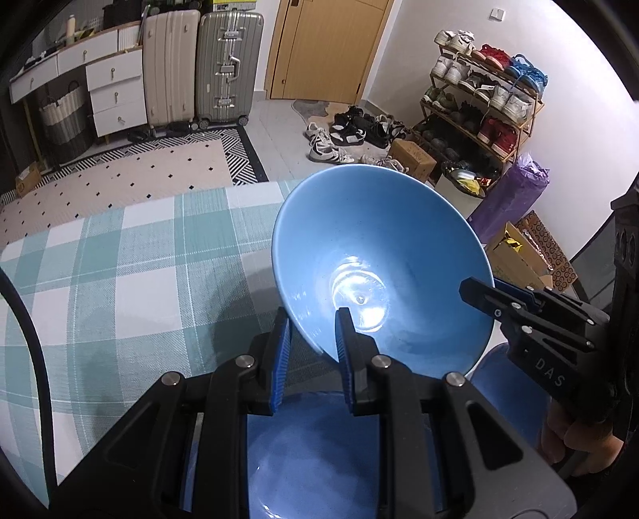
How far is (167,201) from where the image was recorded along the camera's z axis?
29.2cm

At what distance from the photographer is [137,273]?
220 millimetres

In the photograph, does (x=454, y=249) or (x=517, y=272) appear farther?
(x=517, y=272)

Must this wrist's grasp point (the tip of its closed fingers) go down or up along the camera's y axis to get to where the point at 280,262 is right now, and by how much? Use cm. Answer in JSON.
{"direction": "up", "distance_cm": 2.9}

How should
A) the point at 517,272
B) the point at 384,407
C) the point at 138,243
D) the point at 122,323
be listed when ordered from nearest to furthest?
the point at 384,407, the point at 122,323, the point at 138,243, the point at 517,272

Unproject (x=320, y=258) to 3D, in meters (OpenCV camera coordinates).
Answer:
(0.004, 0.006, 0.187)

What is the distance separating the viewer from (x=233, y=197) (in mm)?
326

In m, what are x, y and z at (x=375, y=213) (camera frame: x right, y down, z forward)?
(0.050, -0.031, 0.198)

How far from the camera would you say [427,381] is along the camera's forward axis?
6.7cm

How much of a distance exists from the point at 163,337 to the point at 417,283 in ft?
0.801

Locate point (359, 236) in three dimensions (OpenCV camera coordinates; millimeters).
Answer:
(38, -12, 206)

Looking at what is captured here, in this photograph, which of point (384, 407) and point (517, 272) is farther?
point (517, 272)

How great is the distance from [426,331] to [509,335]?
7.3cm

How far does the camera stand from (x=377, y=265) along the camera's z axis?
212mm

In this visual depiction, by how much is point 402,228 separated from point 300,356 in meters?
0.152

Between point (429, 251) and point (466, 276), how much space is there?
4.1 centimetres

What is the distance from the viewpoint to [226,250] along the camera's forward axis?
27.1 centimetres

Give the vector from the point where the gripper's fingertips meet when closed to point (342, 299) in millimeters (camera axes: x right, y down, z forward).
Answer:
(22, 6, 66)

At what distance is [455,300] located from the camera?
17.4 centimetres

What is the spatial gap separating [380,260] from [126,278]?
0.897 feet

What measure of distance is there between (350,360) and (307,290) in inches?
3.59

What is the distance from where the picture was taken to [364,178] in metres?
0.181

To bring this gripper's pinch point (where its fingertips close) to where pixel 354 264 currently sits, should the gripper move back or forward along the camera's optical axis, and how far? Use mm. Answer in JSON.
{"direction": "forward", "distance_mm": 80}

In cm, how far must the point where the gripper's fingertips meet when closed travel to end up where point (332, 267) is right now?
7.3

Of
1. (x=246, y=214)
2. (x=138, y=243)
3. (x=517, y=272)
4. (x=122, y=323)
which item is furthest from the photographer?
(x=517, y=272)

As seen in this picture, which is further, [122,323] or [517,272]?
[517,272]

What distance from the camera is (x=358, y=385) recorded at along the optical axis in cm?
6.7
